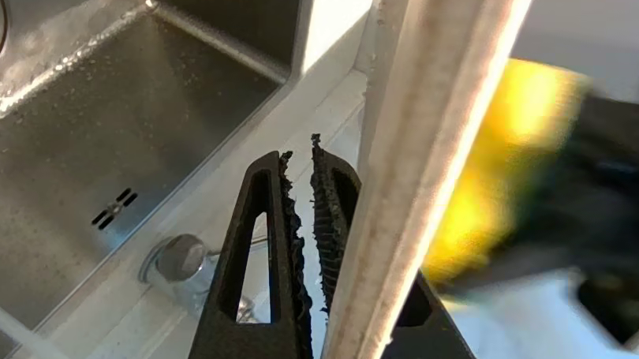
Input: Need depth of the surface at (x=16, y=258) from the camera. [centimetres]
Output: 42.0cm.
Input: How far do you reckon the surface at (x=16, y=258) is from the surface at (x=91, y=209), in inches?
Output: 3.1in.
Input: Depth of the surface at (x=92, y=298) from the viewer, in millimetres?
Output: 427mm.
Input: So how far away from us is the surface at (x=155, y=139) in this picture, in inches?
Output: 20.3in.
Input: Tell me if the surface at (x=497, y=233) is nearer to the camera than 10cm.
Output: No.
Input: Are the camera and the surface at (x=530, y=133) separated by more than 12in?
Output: No.
